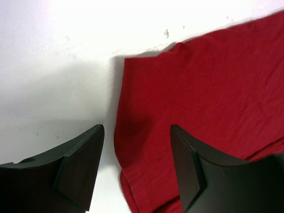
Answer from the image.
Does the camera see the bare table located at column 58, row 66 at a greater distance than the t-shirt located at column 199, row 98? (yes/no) No
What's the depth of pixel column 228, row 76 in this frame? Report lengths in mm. 188 mm or so.
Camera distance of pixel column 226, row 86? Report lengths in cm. Looks like 19.4 cm.
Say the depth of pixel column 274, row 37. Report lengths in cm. Looks like 19.2 cm.
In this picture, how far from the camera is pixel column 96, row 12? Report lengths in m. Close to 0.113 m.
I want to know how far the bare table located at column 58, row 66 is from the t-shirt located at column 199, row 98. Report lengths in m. Approximately 0.138 m.
